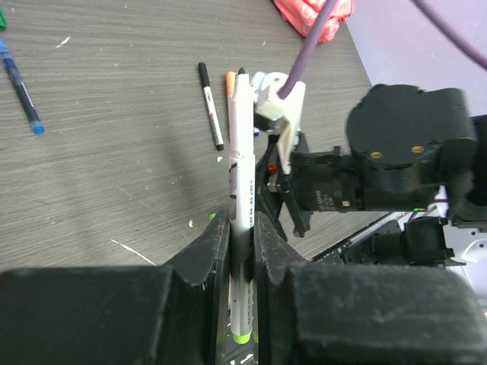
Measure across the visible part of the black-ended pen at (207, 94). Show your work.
Physical span ≈ 14.1 cm
Opposite edges: (200, 62), (220, 150)
Span in pixels = √((220 - 200)² + (150 - 62)²) = 90 px
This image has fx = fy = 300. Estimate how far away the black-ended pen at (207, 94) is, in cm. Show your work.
Distance from the camera = focal length × physical span / span in pixels = 300 × 14.1 / 90 = 47.0 cm
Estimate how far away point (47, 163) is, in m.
0.312
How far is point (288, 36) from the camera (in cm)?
60.8
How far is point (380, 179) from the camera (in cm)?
18.9
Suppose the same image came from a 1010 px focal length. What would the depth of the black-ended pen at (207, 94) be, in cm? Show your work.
Distance from the camera = focal length × physical span / span in pixels = 1010 × 14.1 / 90 = 158.2 cm
